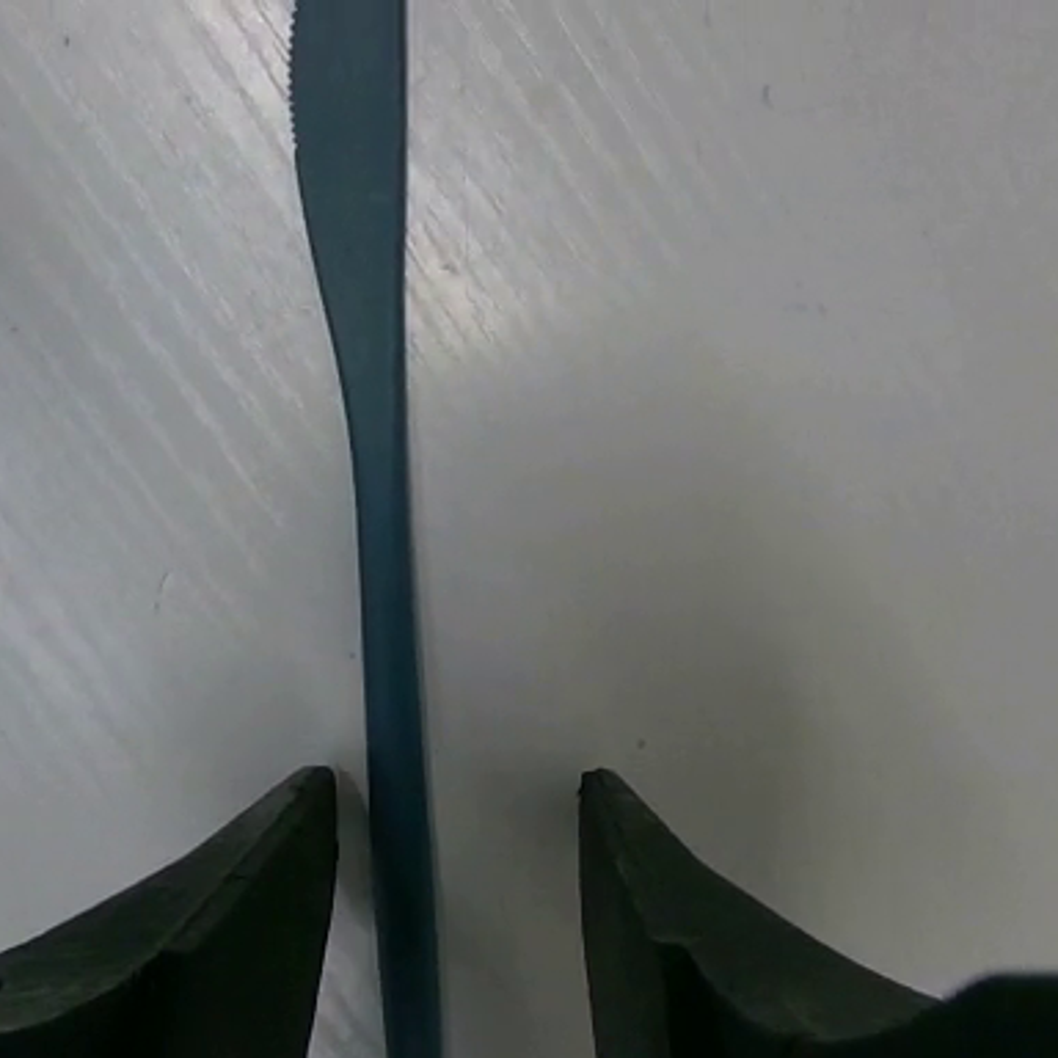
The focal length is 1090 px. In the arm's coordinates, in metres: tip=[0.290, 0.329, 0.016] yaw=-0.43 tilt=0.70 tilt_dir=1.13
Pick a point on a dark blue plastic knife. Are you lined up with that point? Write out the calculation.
Dark blue plastic knife: at (392, 610)
Where the gripper would land if it went straight down: (453, 790)
Error right in the image ≈ -0.007 m
Error up in the image ≈ 0.025 m
Image right, in the arm's axes = (cos(yaw), sin(yaw)) = (cos(-0.43), sin(-0.43)) = (0.909, -0.417)
Image up, in the arm's axes = (-sin(yaw), cos(yaw)) = (0.417, 0.909)
Move = error right × image right + error up × image up = -0.007 × (0.909, -0.417) + 0.025 × (0.417, 0.909) = (0.004, 0.026) m
Goal = tip + move = (0.290, 0.329) + (0.004, 0.026) = (0.294, 0.355) m
Distance to move = √(0.004² + 0.026²) = 0.026 m
Lined up (within 0.02 m)? 0.026 ≥ 0.02, so no
